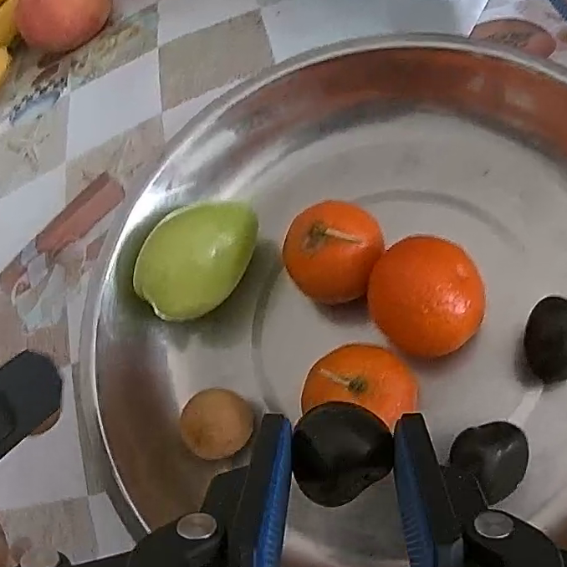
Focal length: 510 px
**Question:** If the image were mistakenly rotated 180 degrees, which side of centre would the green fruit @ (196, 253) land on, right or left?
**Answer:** right

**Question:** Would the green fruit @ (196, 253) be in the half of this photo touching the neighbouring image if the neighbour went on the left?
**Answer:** yes

